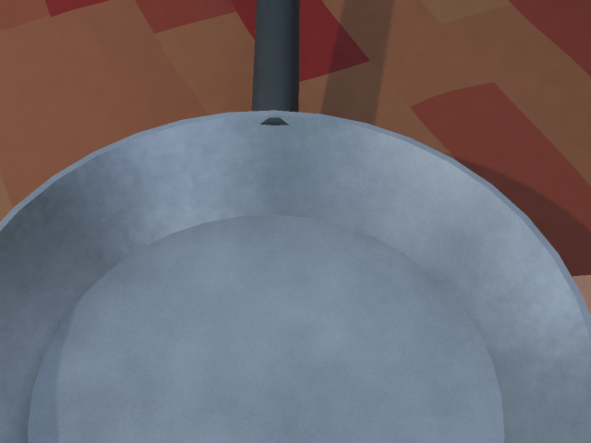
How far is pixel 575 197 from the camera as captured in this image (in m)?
0.404

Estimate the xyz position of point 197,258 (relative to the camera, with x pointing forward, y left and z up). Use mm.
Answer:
(369, 44, -17)

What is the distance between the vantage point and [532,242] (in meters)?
0.329

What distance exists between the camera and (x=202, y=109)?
44.0 centimetres

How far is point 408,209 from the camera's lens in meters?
0.367

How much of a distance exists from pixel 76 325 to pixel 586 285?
0.734 feet

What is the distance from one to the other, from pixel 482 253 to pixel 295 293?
8.2 cm

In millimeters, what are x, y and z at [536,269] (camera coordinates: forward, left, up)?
(326, -96, -19)

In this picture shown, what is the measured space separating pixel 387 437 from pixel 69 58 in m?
0.281

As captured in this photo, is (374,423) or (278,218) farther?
(278,218)

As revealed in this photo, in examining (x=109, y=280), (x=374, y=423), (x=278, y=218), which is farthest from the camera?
(x=278, y=218)

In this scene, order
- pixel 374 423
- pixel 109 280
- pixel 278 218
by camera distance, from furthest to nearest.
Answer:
pixel 278 218
pixel 109 280
pixel 374 423

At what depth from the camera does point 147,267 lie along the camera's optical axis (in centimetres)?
36.5

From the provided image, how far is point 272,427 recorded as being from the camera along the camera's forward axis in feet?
1.042

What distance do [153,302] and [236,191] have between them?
65 millimetres

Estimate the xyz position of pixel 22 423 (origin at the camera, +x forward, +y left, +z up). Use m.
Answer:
(0.315, 0.104, -0.077)

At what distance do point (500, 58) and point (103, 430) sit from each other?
300 mm

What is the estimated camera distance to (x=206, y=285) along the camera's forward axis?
360 mm

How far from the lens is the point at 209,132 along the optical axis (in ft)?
1.210

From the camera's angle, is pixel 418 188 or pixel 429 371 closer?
pixel 429 371

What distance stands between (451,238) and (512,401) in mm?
74

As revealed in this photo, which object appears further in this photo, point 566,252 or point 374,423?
point 566,252

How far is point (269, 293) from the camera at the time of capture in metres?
0.358
